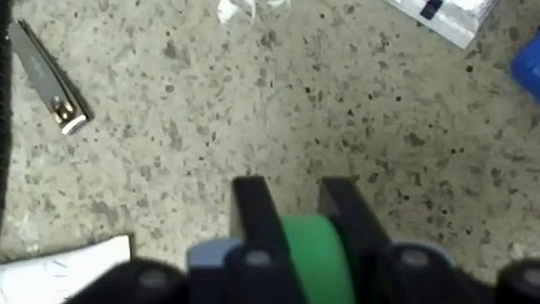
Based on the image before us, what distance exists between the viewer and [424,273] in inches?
5.10

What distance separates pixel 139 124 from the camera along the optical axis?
31.2 cm

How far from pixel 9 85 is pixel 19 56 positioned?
1.5 centimetres

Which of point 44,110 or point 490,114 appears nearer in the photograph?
point 490,114

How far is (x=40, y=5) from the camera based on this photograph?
32.0cm

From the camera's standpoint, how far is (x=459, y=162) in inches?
11.67

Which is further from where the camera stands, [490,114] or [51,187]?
[51,187]

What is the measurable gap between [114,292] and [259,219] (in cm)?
4.0

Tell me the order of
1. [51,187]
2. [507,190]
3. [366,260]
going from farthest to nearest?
[51,187] → [507,190] → [366,260]

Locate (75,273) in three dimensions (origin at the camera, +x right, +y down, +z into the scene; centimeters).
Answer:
(-8.0, 5.0, 29.8)

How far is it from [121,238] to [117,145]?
4.0 centimetres

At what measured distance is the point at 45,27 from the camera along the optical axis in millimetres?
320

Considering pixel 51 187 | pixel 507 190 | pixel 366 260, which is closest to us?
pixel 366 260

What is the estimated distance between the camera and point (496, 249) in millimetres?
294

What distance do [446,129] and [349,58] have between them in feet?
0.151

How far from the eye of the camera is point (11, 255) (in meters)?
0.318

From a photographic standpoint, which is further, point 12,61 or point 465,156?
point 12,61

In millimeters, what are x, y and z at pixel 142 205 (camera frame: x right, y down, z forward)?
(-55, 23, 311)

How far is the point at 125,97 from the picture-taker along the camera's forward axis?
0.314 m

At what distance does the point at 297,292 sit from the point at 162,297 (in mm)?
22

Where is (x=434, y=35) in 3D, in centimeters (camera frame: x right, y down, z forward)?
(6.2, -4.5, 29.9)

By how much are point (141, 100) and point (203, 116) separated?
0.028 m

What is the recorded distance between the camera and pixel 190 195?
1.013 ft
